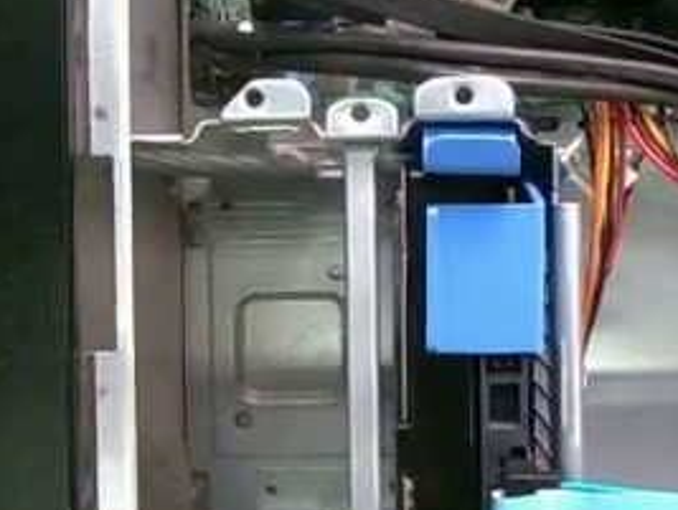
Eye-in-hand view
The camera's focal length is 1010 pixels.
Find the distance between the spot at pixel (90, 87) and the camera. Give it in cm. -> 16.6 centimetres
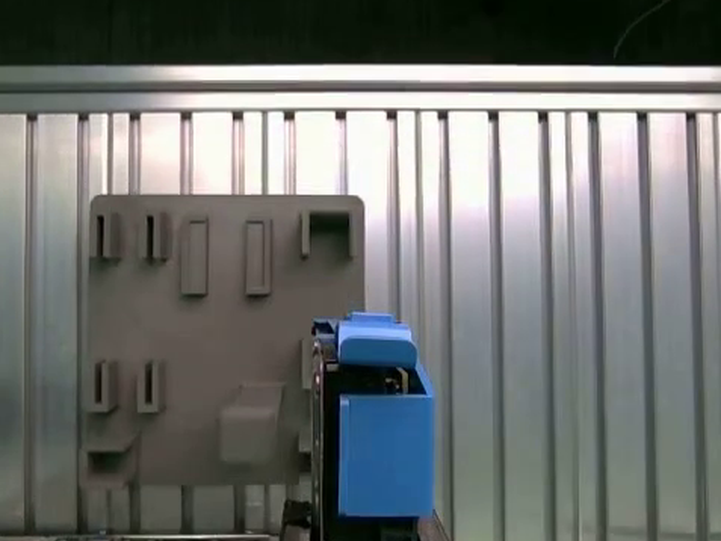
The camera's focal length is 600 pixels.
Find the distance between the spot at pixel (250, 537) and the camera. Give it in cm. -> 43.5 centimetres
